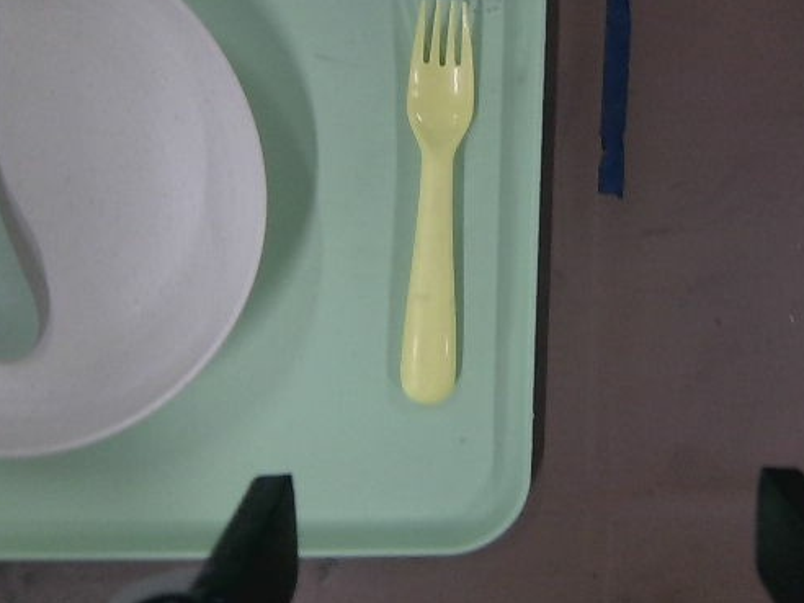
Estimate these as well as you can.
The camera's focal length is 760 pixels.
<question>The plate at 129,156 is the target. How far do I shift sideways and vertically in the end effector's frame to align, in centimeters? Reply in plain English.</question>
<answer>Aligning the claw with the plate at 129,156 in the tool frame takes 14.0 centimeters left and 6.8 centimeters up.</answer>
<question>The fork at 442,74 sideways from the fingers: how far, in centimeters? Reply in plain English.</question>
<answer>The sideways correction needed to align the end effector with the fork at 442,74 is 2.2 centimeters left.</answer>
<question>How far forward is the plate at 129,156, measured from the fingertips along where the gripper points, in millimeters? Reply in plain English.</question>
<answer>In the pointing direction, the distance still to close between the jaws and the plate at 129,156 is 132 millimeters.</answer>
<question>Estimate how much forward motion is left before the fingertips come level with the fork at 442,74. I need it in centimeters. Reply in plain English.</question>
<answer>Along the gripper's pointing direction, the fork at 442,74 lies ahead of the fingertips by 13.9 centimeters.</answer>
